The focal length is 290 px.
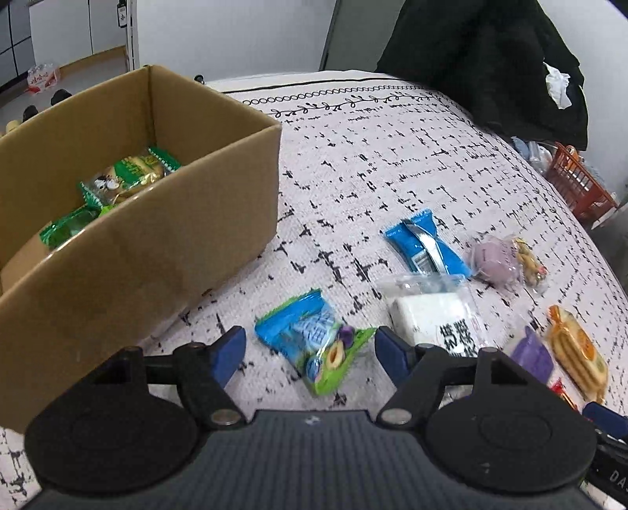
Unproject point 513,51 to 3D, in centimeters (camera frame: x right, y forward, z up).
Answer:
(34.9, 30.7, 36.2)

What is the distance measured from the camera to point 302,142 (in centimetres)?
27.9

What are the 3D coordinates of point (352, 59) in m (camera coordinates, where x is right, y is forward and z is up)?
(0.199, 1.161, 0.980)

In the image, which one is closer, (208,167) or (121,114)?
(208,167)

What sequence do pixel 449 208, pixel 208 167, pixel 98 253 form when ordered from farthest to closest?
pixel 449 208, pixel 208 167, pixel 98 253

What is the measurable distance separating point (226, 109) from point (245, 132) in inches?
0.81

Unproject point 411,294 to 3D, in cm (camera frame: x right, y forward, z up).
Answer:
(7.2, 20.0, -2.3)

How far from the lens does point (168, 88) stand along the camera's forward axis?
6.47 inches

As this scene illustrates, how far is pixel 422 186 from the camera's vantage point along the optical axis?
27.1cm

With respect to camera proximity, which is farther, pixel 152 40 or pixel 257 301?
pixel 152 40

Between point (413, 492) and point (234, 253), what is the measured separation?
5.58 inches

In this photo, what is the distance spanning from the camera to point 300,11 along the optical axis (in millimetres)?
1009

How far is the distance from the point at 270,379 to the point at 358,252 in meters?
0.11

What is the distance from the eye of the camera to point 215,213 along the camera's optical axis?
4.92 inches

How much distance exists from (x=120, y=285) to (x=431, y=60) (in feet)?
1.73

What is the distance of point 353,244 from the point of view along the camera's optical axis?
0.22 meters

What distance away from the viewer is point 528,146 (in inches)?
16.30

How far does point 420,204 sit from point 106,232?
0.25 m

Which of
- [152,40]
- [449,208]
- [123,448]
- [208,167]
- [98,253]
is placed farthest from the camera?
[152,40]

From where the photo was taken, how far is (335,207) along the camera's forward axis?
0.23 metres

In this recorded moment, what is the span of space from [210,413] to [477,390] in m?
0.07

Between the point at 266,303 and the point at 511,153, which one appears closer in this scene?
the point at 266,303

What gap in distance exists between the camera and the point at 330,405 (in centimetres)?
14.7
